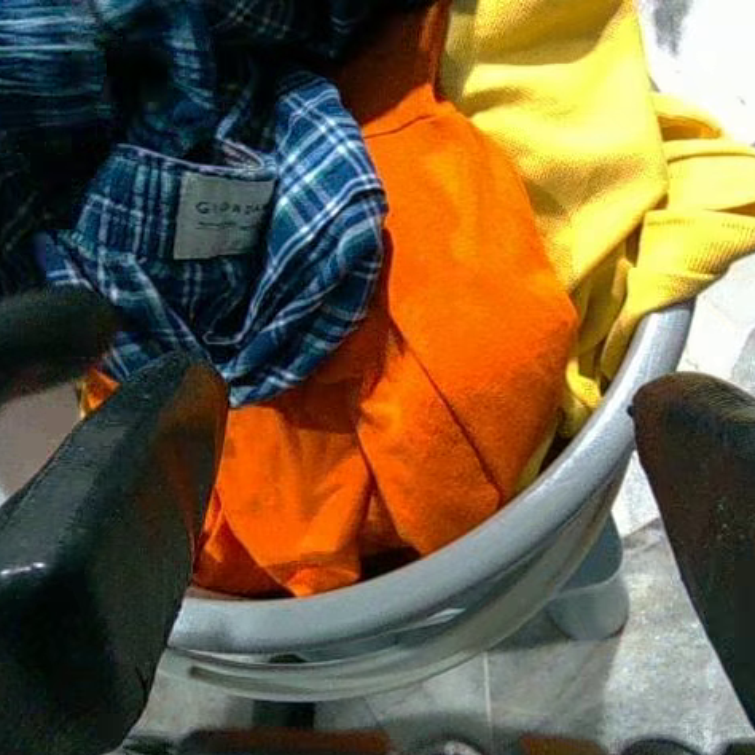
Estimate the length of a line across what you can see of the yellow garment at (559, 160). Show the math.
True span ≈ 12.7 cm
Edges: (449, 29), (677, 301)
Apparent span = √((677 - 449)² + (301 - 29)²) = 355 px
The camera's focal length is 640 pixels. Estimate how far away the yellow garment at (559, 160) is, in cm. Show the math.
Distance from the camera = focal length · true span / apparent span = 640 · 12.7 / 355 = 22.9 cm
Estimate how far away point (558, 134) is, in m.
0.230
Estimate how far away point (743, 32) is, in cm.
94.5
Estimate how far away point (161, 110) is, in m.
0.190
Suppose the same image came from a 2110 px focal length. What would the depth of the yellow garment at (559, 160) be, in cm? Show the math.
Distance from the camera = focal length · true span / apparent span = 2110 · 12.7 / 355 = 75.5 cm
